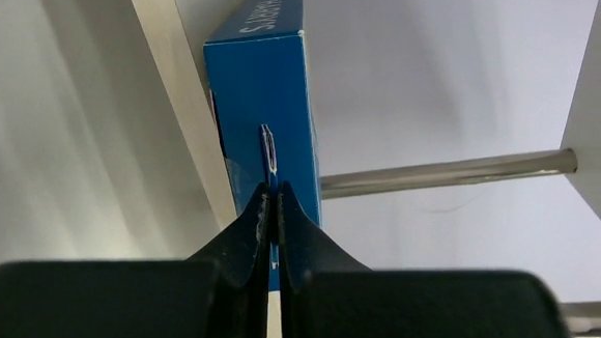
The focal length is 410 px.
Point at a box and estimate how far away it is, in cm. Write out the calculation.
Position in the image: (256, 52)
Endpoints: (214, 111), (309, 102)
Span in the image = √((309 - 214)² + (111 - 102)²) = 95 px
True span ≈ 3.3 cm
Distance = focal length × true span / span in the image = 410 × 3.3 / 95 = 14.2 cm
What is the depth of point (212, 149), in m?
0.161
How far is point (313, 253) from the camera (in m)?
0.083
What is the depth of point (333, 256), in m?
0.082
